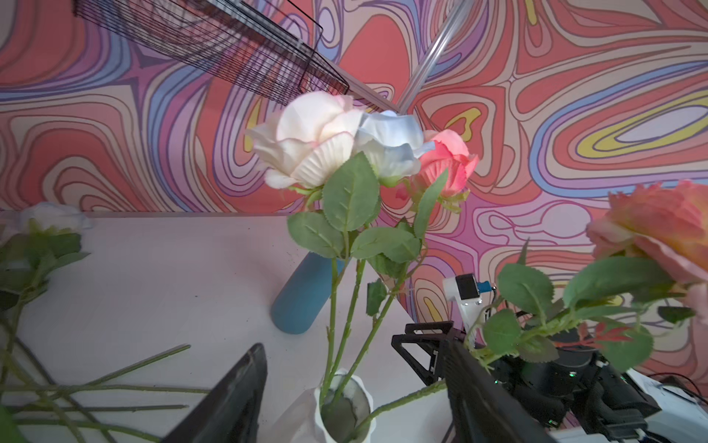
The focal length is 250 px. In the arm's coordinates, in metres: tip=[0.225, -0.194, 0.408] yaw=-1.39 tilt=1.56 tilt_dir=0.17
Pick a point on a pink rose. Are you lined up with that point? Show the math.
Pink rose: pixel (448, 157)
Where the gripper would land if lowered straight down: below the image
Error right in the image ≈ 0.055 m
Error up in the image ≈ 0.159 m
Image right, in the arm's axes = (cos(yaw), sin(yaw)) = (cos(-1.39), sin(-1.39)) = (0.180, -0.984)
Image up, in the arm's axes = (-sin(yaw), cos(yaw)) = (0.984, 0.180)
Move = error right × image right + error up × image up = 0.055 × (0.180, -0.984) + 0.159 × (0.984, 0.180) = (0.166, -0.026) m
New position = tip + move = (0.225, -0.194) + (0.166, -0.026) = (0.391, -0.220) m
Distance to move = √(0.166² + (-0.026)²) = 0.168 m
Lined up (within 0.02 m)? 0.168 ≥ 0.02, so no
